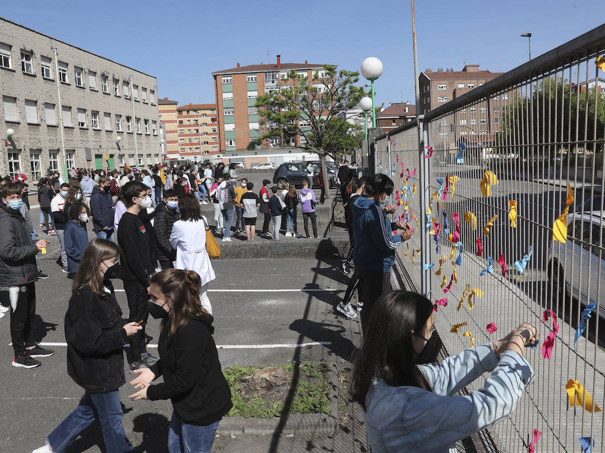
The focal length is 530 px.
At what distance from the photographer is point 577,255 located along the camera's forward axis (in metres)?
1.94

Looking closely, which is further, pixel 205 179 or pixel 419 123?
pixel 205 179

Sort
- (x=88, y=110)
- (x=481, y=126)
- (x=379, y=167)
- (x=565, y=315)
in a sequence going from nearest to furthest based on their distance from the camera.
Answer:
(x=565, y=315) → (x=481, y=126) → (x=379, y=167) → (x=88, y=110)

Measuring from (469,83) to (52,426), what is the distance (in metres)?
66.8

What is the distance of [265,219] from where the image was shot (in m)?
14.6

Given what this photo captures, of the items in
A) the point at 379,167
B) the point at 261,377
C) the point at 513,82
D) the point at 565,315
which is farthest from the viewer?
the point at 379,167

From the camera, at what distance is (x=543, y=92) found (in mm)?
2209

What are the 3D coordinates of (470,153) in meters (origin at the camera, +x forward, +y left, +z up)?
(3.35, -1.07, 0.47)

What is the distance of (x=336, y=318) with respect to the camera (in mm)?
7271

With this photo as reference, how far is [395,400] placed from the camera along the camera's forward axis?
177 centimetres

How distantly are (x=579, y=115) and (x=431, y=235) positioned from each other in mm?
2990

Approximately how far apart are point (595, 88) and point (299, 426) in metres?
3.44

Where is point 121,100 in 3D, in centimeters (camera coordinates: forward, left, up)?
(4280, 1454, 1019)

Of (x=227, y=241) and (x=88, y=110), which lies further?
(x=88, y=110)

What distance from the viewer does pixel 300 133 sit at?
38223 millimetres

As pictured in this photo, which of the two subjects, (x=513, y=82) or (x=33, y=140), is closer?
(x=513, y=82)

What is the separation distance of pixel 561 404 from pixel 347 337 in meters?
4.29

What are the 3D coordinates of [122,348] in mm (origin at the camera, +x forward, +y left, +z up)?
(3934, 1315, -893)

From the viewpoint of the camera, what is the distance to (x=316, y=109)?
41.3 metres

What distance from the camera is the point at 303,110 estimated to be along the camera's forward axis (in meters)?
37.2

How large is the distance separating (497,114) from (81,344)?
3.04 metres

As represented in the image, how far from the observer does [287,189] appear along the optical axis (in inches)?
547

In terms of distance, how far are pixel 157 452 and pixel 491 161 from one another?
3.28 metres
